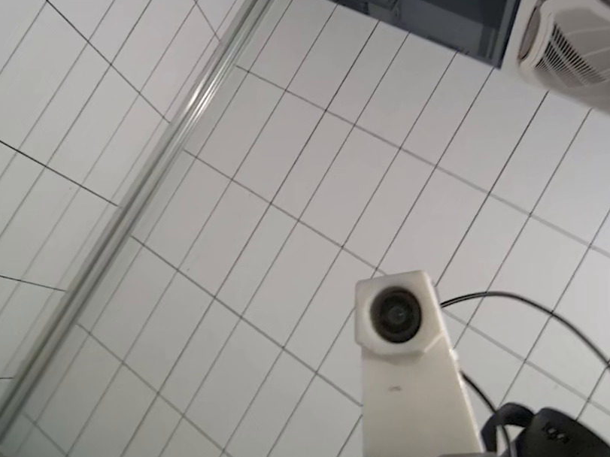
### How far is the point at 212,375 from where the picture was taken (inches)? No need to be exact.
30

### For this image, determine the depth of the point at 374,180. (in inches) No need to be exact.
31

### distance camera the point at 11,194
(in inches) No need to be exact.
25

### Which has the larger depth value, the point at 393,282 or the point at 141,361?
point at 141,361

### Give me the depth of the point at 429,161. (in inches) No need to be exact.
31

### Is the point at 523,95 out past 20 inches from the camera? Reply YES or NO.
YES

